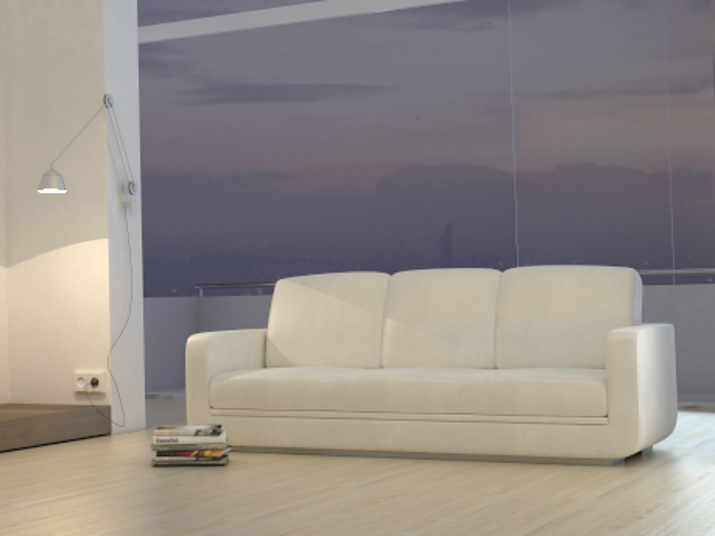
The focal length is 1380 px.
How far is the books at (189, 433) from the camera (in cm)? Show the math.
Edge pixels: (154, 435), (224, 434)
True span: about 31.7 cm
Span in the image = sqrt((224 - 154)^2 + (435 - 434)^2) = 70 px
Depth = focal length * true span / span in the image = 1380 * 31.7 / 70 = 624.9 cm
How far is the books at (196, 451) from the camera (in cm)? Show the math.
Edge pixels: (154, 454), (231, 449)
True span: about 34.2 cm
Span in the image = sqrt((231 - 154)^2 + (454 - 449)^2) = 77 px
Depth = focal length * true span / span in the image = 1380 * 34.2 / 77 = 612.9 cm
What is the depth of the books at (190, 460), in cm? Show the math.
Edge pixels: (152, 460), (228, 459)
True span: about 34.3 cm
Span in the image = sqrt((228 - 152)^2 + (460 - 459)^2) = 76 px
Depth = focal length * true span / span in the image = 1380 * 34.3 / 76 = 622.8 cm
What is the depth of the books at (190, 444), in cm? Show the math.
Edge pixels: (152, 445), (227, 442)
True span: about 33.9 cm
Span in the image = sqrt((227 - 152)^2 + (445 - 442)^2) = 75 px
Depth = focal length * true span / span in the image = 1380 * 33.9 / 75 = 623.8 cm
